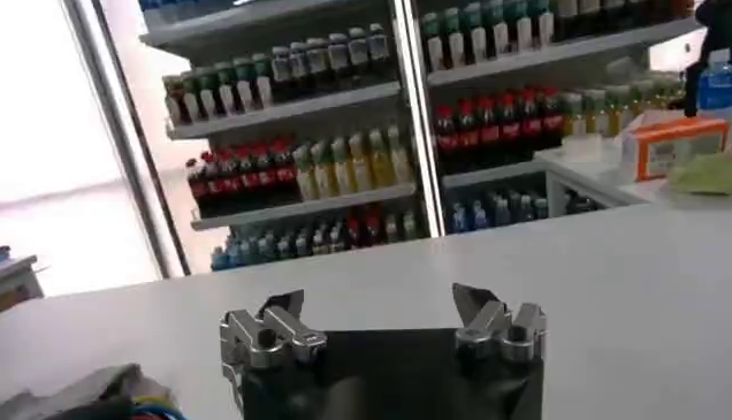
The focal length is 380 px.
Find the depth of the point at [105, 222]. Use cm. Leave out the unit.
226.6
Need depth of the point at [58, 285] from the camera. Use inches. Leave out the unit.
95.6
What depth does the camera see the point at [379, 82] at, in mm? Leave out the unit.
1363
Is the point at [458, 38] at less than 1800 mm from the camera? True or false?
true
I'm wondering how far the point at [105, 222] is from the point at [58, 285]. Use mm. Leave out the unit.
610
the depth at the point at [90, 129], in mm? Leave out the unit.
2117
